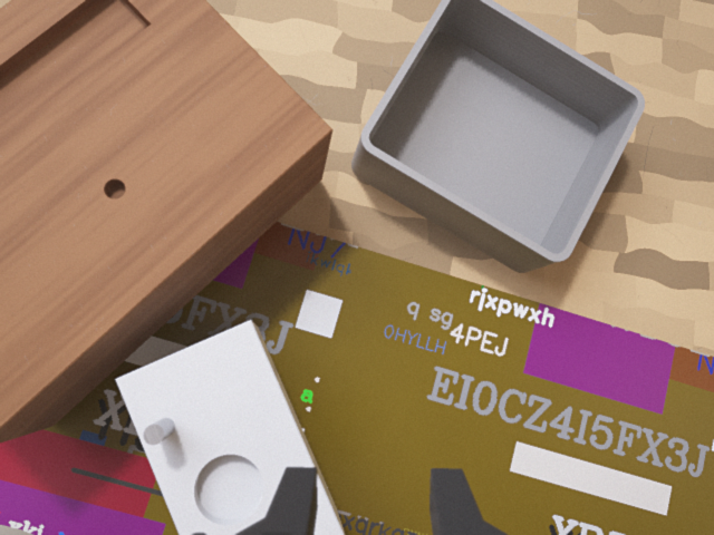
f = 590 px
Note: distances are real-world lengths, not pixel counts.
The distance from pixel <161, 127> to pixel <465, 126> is 0.15 m.
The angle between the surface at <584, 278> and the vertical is 90°.
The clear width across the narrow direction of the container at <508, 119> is 0.09 m.
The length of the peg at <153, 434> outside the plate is 0.02 m.
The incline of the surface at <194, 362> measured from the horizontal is 0°.
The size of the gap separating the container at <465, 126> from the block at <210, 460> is 0.09 m.
